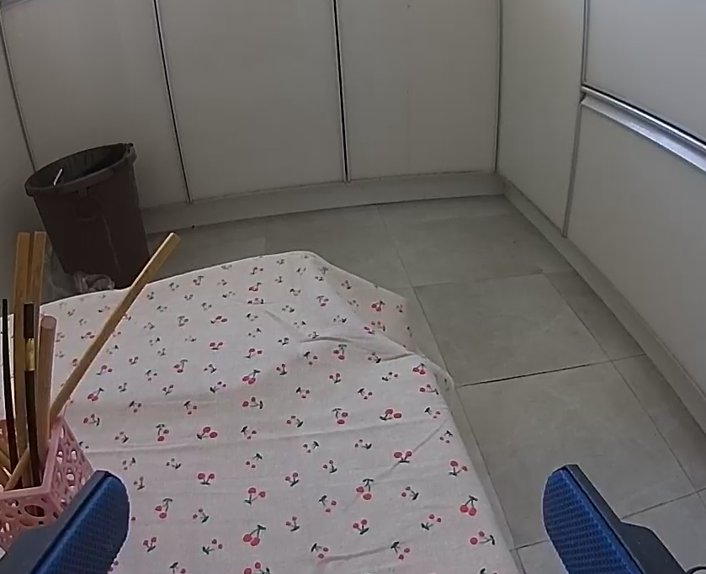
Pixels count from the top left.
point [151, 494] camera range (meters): 0.352
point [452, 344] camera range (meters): 0.897
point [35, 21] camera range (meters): 0.945
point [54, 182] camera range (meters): 1.036
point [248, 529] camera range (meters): 0.326
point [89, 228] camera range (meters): 0.972
